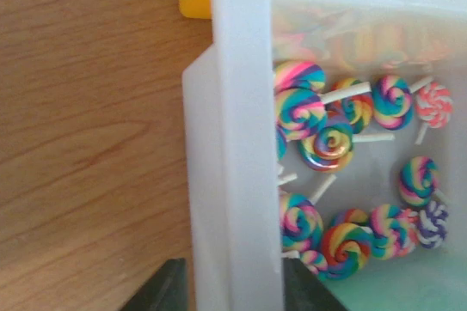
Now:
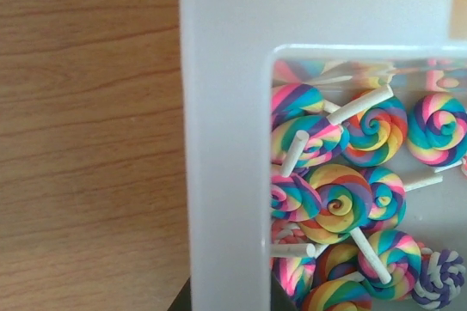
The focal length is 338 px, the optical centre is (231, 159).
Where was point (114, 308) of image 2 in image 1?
out of view
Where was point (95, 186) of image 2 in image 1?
[0, 310]
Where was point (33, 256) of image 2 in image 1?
out of view
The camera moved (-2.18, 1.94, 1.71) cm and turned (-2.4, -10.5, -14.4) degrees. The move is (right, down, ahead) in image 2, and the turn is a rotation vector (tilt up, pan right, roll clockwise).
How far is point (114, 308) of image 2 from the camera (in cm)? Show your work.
In image 1: out of view, so can't triangulate
Estimated depth: about 12.3 cm
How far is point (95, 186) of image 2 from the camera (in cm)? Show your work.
In image 1: (0, 310)
Lens distortion: small
Corrected for the turn = (0, 310) rotated by (2.4, 10.5, 14.4) degrees = (59, 231)
Disparity in y = 231 - 186 = 45 px
Pixels from centre = 231 - 159 = 72 px
Depth = (focal length * move down - pixels from centre * move ahead) / disparity = (338 * 1.94 - 72 * 1.71) / 45 = (655.72 - 123.12) / 45 = 532.6 / 45 = 11.8 cm
